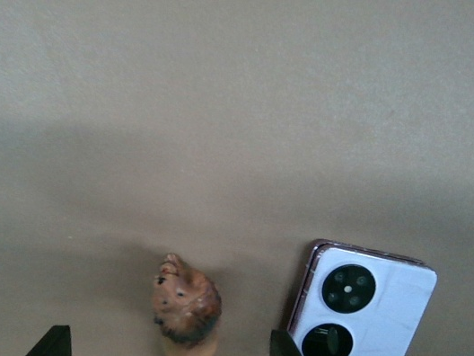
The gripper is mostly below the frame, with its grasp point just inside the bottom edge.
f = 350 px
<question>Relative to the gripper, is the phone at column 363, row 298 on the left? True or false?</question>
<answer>false</answer>
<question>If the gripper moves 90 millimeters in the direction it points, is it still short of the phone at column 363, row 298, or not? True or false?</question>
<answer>false</answer>
